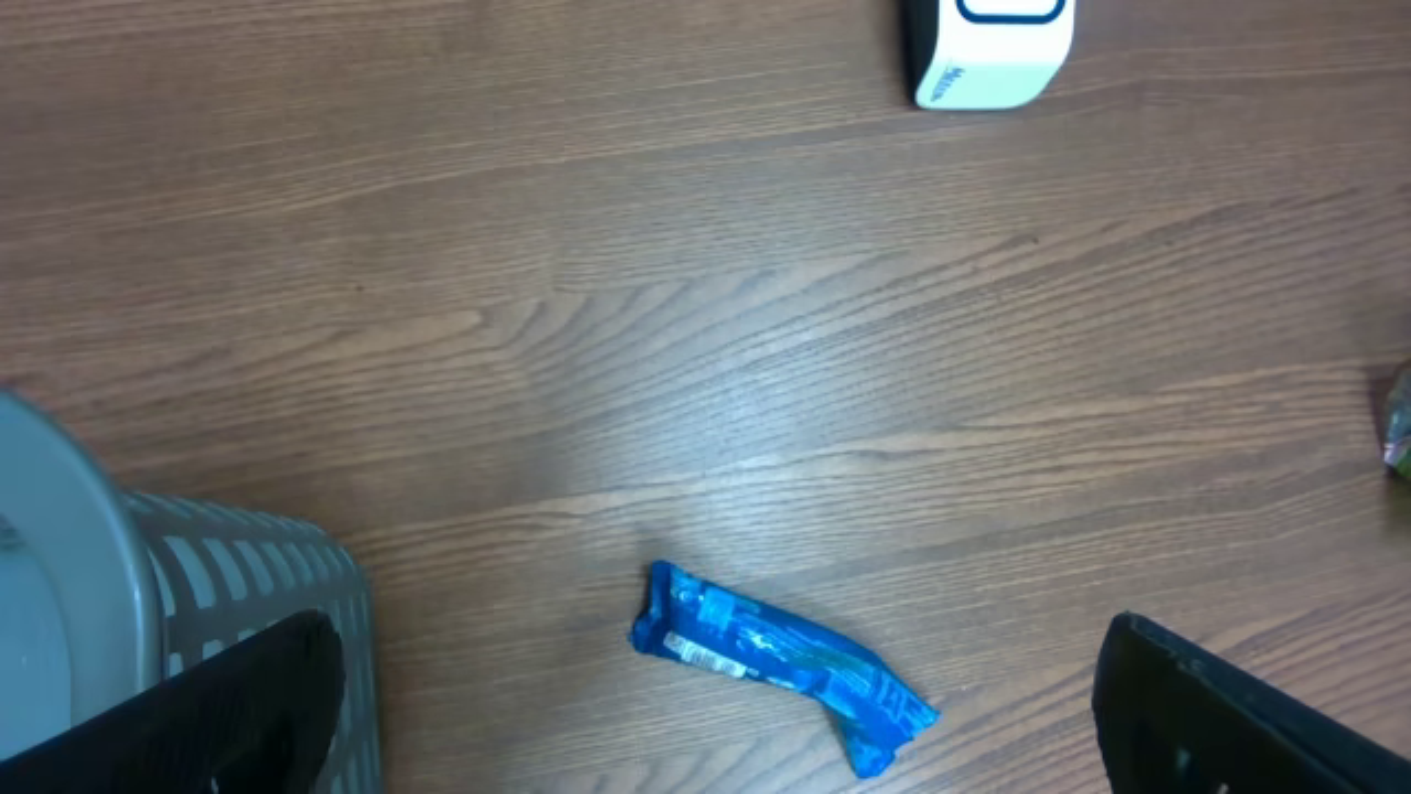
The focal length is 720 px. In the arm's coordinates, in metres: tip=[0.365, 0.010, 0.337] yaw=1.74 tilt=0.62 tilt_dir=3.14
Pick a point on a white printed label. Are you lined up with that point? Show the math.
White printed label: at (697, 658)
Where the gripper would land if lowered straight down: (638, 541)
Offset right in the picture ≈ 0.034 m
Offset up in the picture ≈ -0.064 m
Picture right, in the arm's axes = (cos(yaw), sin(yaw)) = (cos(1.74), sin(1.74)) = (-0.168, 0.986)
Picture up, in the arm's axes = (-sin(yaw), cos(yaw)) = (-0.986, -0.168)
Move = offset right × picture right + offset up × picture up = 0.034 × (-0.168, 0.986) + (-0.064) × (-0.986, -0.168) = (0.057, 0.044) m
Goal = tip + move = (0.365, 0.010) + (0.057, 0.044) = (0.422, 0.054) m
Distance to move = √(0.057² + 0.044²) = 0.072 m
Lined up (within 0.02 m)? 0.072 ≥ 0.02, so no
